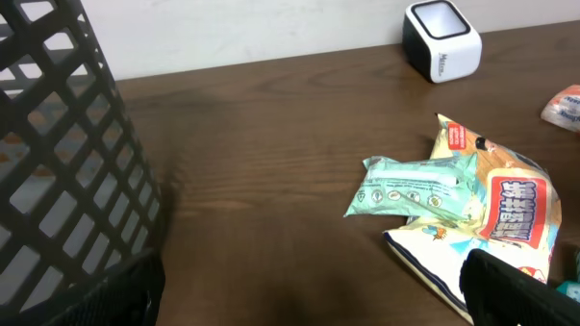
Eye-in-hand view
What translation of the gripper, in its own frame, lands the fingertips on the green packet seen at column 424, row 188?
You'd move 10.5 centimeters right, 8.0 centimeters down and 17.2 centimeters forward.

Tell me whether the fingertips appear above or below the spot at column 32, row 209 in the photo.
In the photo, the fingertips are below the spot at column 32, row 209.

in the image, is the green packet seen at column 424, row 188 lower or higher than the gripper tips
In the image, the green packet seen at column 424, row 188 appears higher than the gripper tips.

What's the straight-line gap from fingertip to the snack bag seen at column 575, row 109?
I estimate 43.2 centimeters.

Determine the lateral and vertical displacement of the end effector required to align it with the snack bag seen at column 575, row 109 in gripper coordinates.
To line the gripper up with the snack bag seen at column 575, row 109 in its own frame, it should move 31.9 centimeters right and 4.0 centimeters down.

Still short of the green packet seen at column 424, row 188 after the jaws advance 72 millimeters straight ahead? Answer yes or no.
Yes

